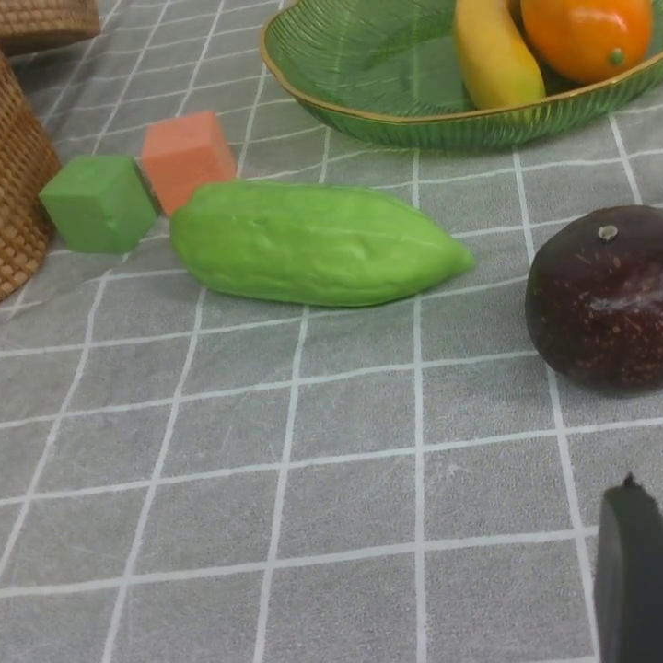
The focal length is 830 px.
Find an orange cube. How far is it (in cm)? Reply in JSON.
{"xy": [188, 159], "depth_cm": 40.7}
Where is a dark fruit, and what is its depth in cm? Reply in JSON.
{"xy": [625, 293], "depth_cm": 25.4}
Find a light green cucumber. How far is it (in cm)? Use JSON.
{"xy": [319, 245], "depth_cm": 31.6}
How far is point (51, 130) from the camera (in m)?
0.535
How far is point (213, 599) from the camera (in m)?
0.260
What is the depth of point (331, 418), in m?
0.304
